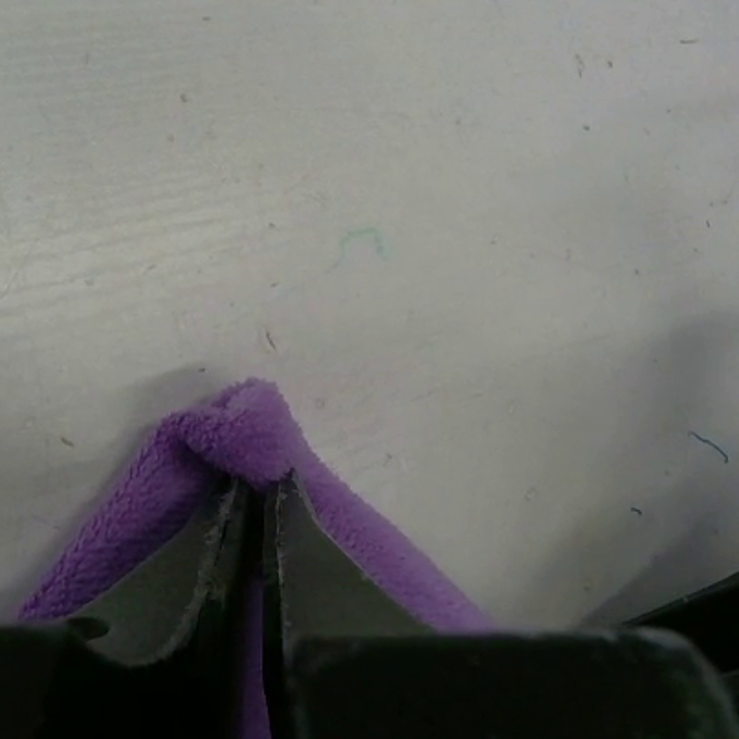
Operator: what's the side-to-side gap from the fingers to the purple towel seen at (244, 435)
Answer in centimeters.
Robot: left by 0.3 cm
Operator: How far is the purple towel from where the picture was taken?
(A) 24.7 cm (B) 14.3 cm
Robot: B
